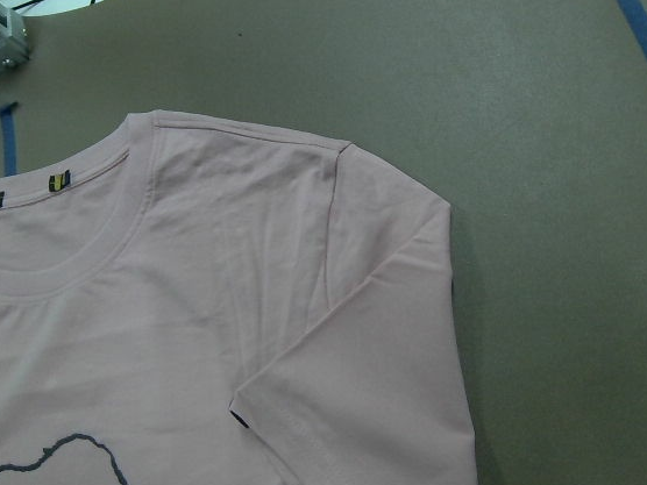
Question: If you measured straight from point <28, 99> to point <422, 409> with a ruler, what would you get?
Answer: 13.6 in

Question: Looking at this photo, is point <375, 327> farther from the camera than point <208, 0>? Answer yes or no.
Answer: No

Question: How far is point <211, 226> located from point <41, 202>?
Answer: 5.1 in

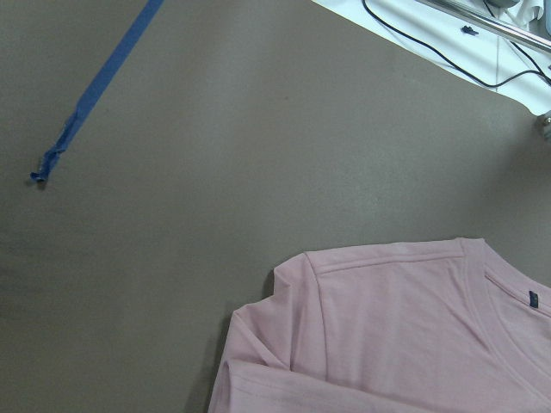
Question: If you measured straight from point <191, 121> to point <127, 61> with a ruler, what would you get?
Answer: 2.5 in

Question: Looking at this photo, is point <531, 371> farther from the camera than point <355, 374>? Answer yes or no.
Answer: Yes

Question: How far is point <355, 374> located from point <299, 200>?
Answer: 4.7 in

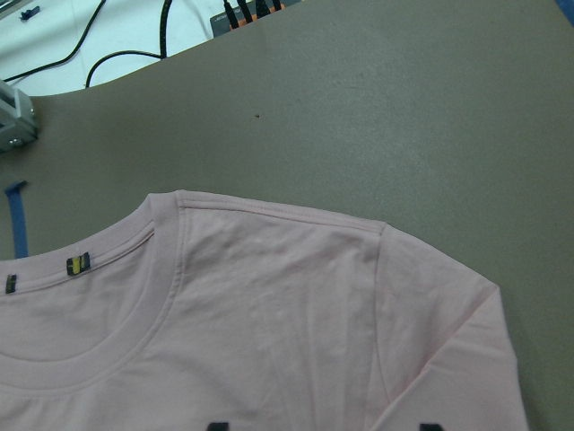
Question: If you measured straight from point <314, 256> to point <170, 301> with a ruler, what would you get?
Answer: 3.7 in

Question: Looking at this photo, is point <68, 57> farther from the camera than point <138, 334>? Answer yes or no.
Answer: Yes

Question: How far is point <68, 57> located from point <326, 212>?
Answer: 15.7 in

